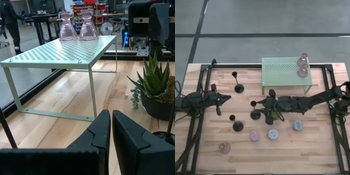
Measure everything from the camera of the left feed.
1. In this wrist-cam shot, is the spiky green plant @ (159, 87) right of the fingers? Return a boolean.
true
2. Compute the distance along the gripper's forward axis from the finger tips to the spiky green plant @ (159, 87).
about 8.4 in
